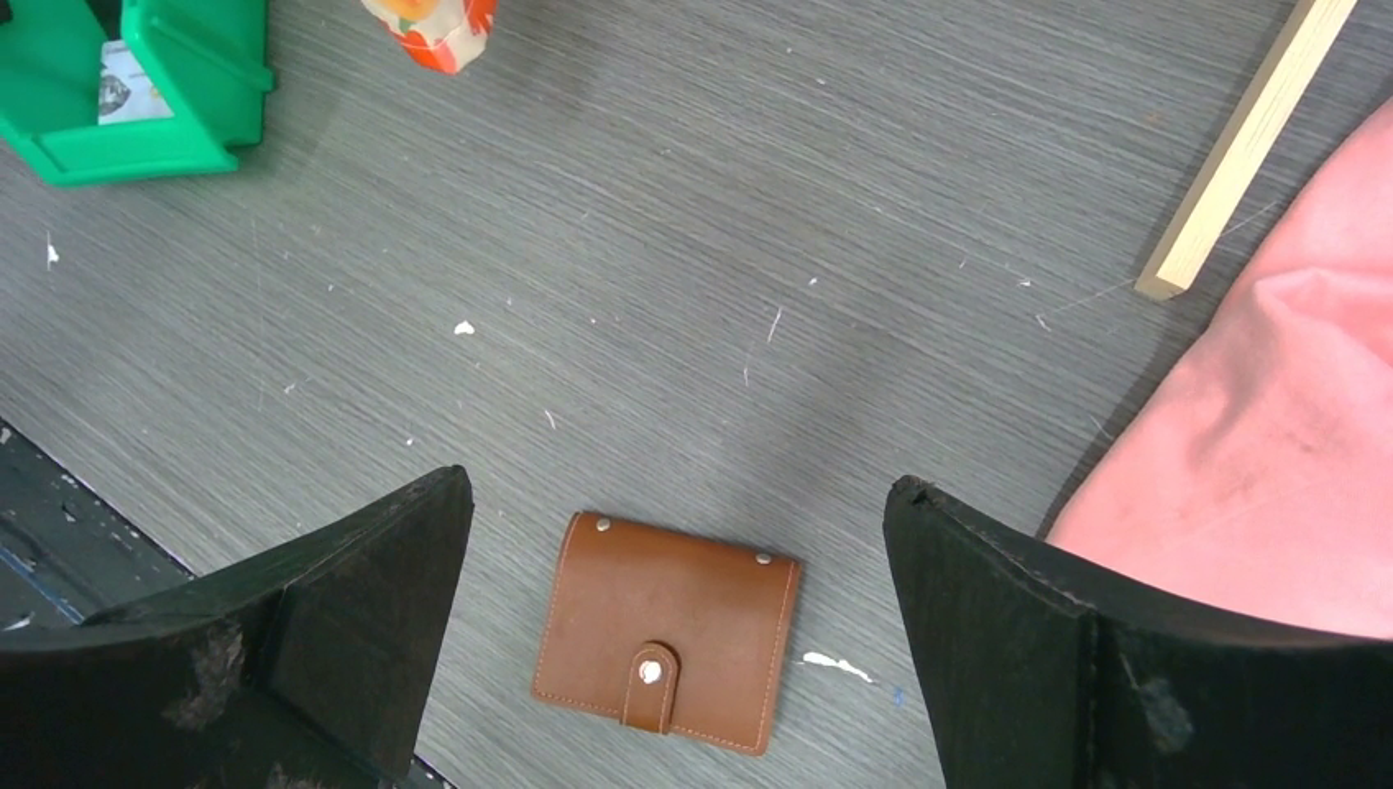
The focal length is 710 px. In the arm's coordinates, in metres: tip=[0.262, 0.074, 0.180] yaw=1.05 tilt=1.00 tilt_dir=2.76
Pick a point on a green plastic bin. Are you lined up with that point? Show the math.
Green plastic bin: at (196, 40)
Going straight down, the gripper lands at: (760, 486)
Error right in the picture ≈ -0.260 m
Error up in the picture ≈ 0.212 m
Picture right, in the arm's axes = (cos(yaw), sin(yaw)) = (cos(1.05), sin(1.05)) = (0.498, 0.867)
Picture up, in the arm's axes = (-sin(yaw), cos(yaw)) = (-0.867, 0.498)
Move = error right * picture right + error up * picture up = -0.260 * (0.498, 0.867) + 0.212 * (-0.867, 0.498) = (-0.313, -0.120) m
Target = tip + move = (0.262, 0.074) + (-0.313, -0.120) = (-0.051, -0.046) m
Length of the move = sqrt((-0.313)^2 + (-0.120)^2) = 0.335 m
Lined up (within 0.02 m)? 0.335 >= 0.02, so no
